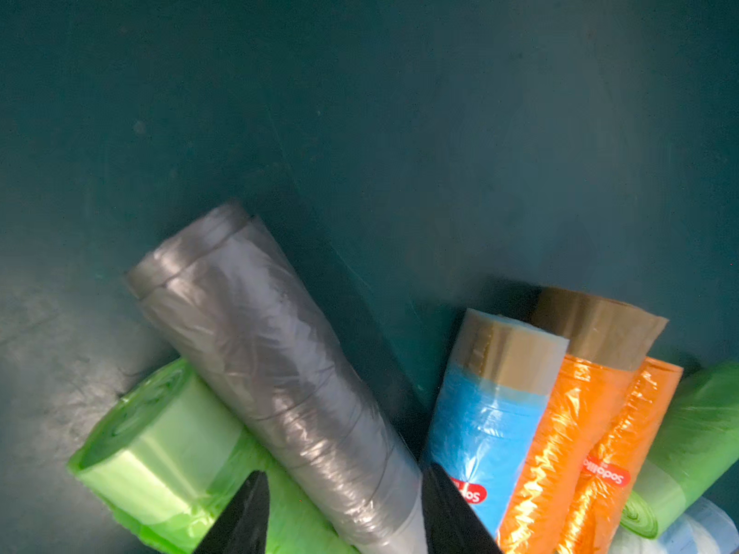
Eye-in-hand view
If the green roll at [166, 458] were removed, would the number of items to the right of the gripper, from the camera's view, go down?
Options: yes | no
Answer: no
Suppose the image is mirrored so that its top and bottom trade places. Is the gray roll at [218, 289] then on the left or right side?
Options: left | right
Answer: left
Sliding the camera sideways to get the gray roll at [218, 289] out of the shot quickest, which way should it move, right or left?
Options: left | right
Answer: right
